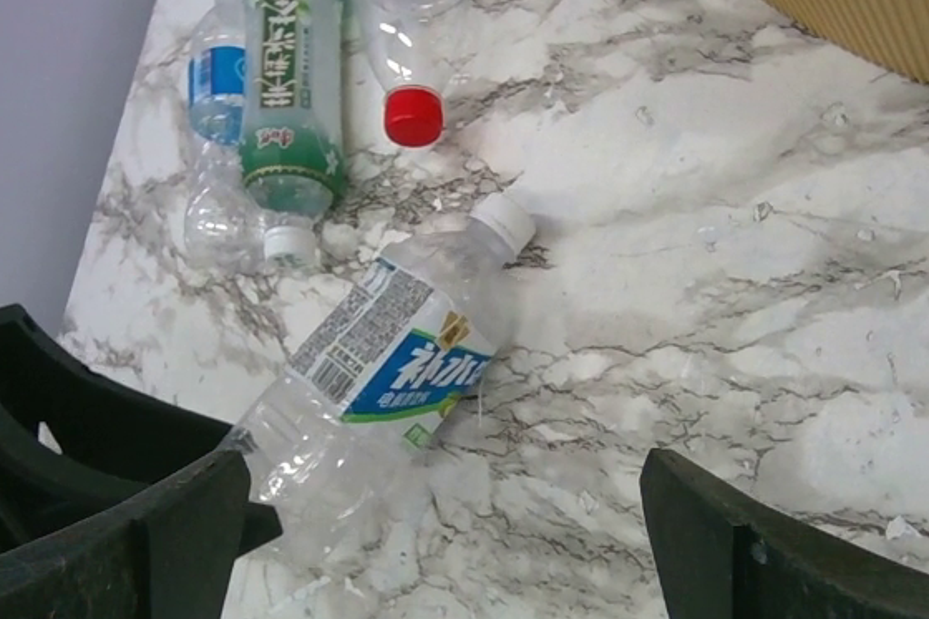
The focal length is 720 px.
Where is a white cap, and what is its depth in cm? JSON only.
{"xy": [500, 211], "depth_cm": 35.3}
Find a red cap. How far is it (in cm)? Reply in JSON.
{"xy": [412, 103], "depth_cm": 37.8}
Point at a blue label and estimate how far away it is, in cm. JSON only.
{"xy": [425, 375], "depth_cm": 32.7}
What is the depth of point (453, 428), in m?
0.379
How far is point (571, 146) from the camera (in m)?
0.362
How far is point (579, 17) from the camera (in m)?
0.373
